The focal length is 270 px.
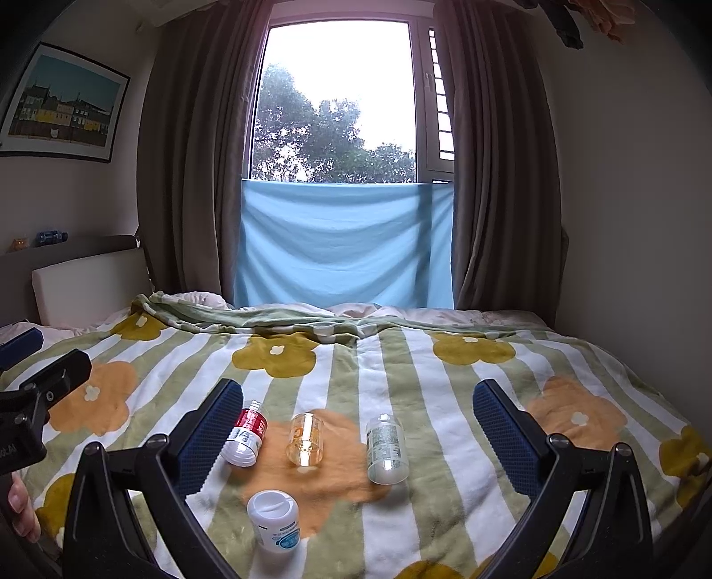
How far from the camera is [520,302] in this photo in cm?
115.7

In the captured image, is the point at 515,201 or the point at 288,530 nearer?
the point at 288,530

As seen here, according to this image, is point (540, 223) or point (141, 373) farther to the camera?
point (540, 223)

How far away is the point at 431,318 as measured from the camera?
1.022 m

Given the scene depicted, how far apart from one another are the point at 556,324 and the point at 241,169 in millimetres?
1639

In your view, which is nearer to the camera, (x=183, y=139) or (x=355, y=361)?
(x=355, y=361)

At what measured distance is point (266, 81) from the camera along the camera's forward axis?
3.458ft

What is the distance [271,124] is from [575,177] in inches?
58.53

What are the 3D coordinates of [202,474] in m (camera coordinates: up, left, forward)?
(-0.058, 0.053, 0.070)

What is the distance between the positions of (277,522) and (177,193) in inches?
50.91

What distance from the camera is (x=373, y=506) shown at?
0.306 metres

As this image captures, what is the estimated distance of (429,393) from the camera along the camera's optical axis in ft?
1.856

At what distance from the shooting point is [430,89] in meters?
1.061

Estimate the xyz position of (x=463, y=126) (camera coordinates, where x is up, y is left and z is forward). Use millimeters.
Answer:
(789, -469, 959)

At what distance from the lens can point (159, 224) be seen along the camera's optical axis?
40.11 inches

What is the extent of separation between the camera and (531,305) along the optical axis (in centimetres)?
114.4

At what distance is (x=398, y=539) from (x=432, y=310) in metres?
0.924
